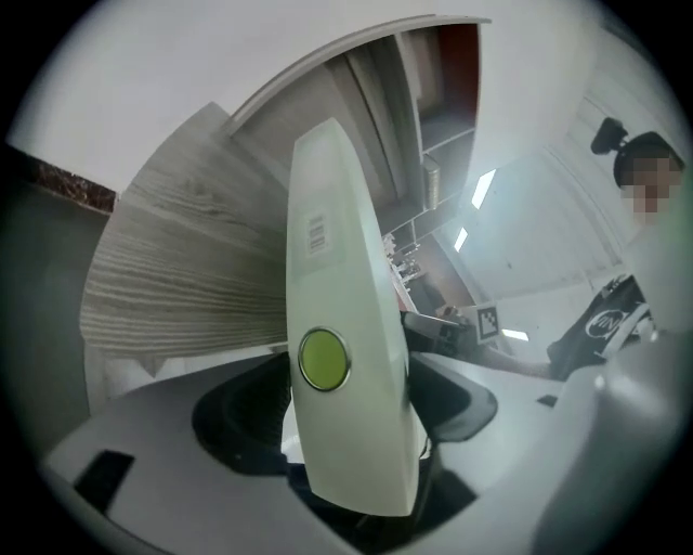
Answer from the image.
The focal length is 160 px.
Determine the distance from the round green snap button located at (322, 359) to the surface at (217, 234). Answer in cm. Approximately 13.5 cm.
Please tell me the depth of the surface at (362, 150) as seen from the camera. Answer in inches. 17.0 in from the camera.
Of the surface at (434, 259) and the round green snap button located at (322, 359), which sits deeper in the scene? The farther one is the surface at (434, 259).
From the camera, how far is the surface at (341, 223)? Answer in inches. About 4.4 in from the camera.
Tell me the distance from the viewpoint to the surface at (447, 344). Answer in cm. That's 22.6 cm.
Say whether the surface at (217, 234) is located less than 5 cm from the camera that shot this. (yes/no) No.
